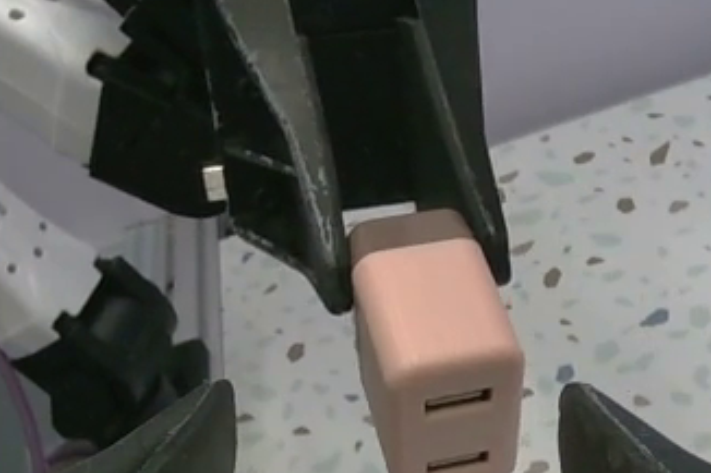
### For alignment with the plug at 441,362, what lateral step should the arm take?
Right: 8 mm

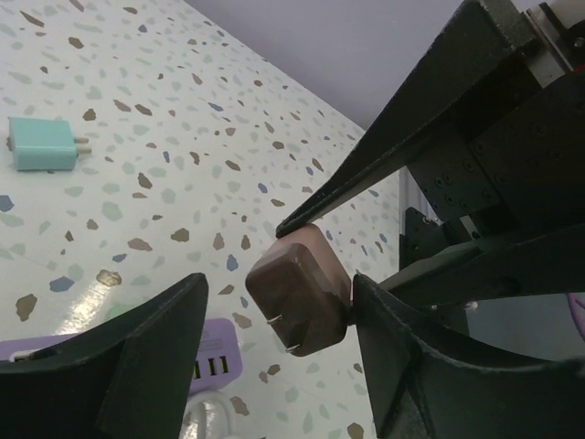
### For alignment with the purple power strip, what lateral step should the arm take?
Left: 52 mm

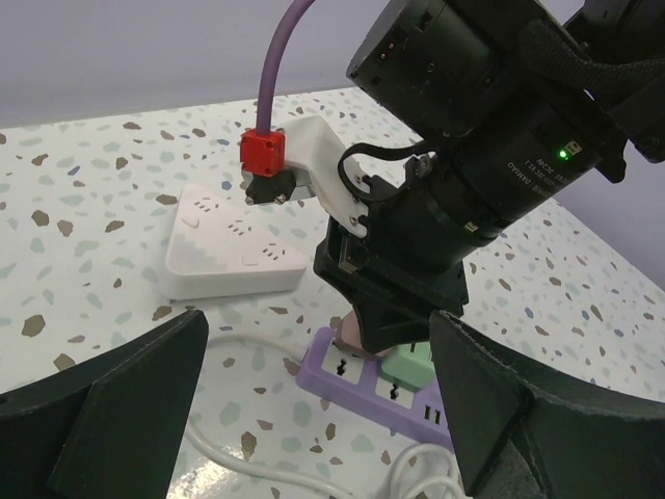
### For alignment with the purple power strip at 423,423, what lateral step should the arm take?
Right: 78 mm

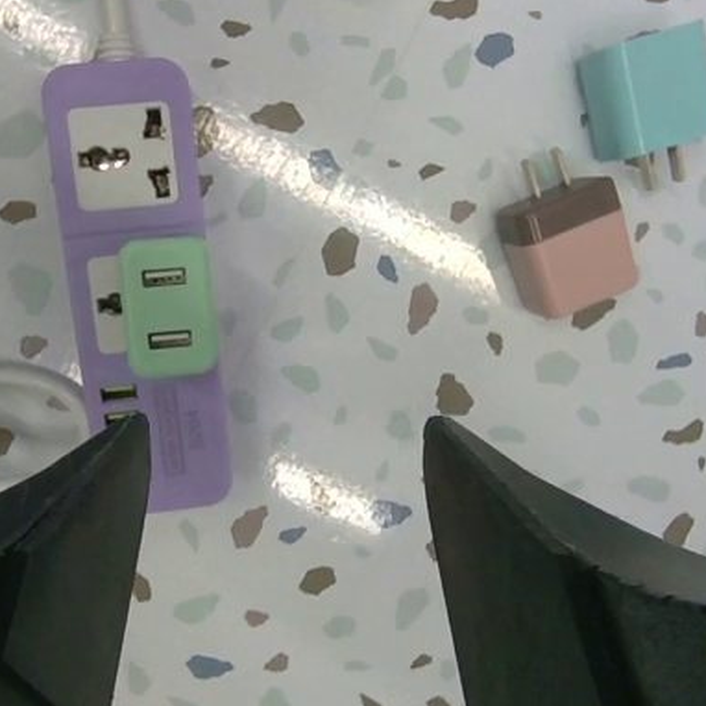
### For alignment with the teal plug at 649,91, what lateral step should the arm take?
Right: 132 mm

